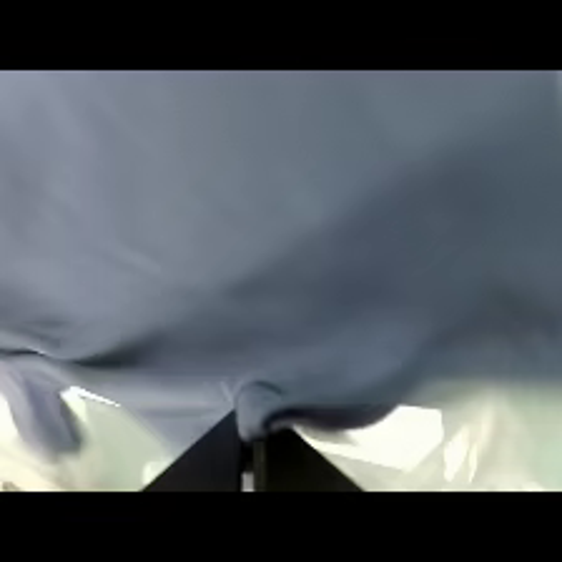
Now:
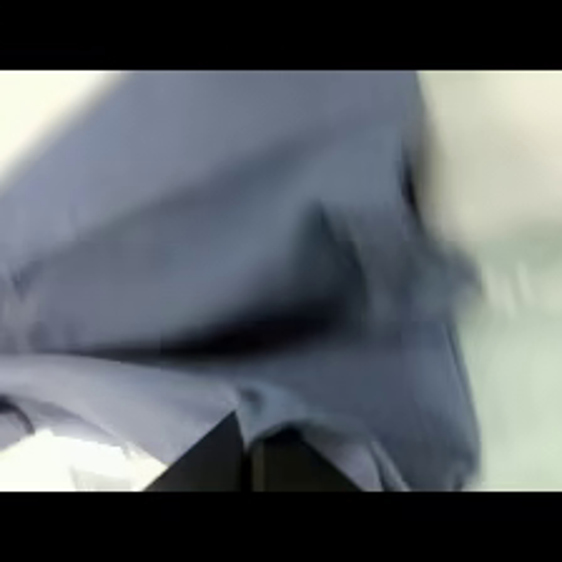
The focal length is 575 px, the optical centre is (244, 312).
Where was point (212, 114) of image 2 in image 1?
out of view
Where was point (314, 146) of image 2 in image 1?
out of view
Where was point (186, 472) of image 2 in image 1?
on the gripper
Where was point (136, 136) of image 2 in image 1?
out of view
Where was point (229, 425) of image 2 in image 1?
on the gripper
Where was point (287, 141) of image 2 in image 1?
out of view
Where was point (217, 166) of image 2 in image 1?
out of view
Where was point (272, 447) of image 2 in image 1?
on the gripper
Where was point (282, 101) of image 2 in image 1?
out of view
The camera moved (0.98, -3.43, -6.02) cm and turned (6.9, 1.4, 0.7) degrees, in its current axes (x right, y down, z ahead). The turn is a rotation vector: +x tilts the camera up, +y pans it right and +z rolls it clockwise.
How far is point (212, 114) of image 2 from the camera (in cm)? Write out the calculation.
In image 1: out of view, so can't triangulate
Estimated depth ≈ 25.5 cm
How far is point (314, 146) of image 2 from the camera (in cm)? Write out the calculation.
In image 1: out of view, so can't triangulate
Estimated depth ≈ 22.8 cm
